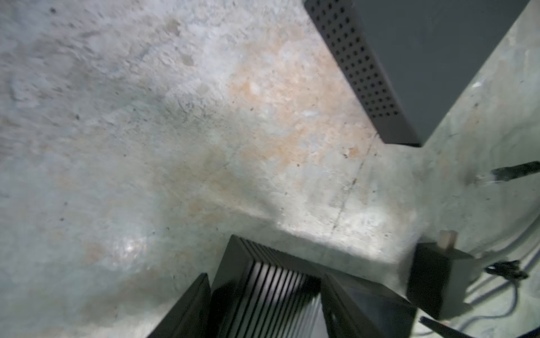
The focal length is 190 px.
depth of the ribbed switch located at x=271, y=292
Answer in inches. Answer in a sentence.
The camera is 3.4 inches from the ribbed switch located at x=271, y=292.
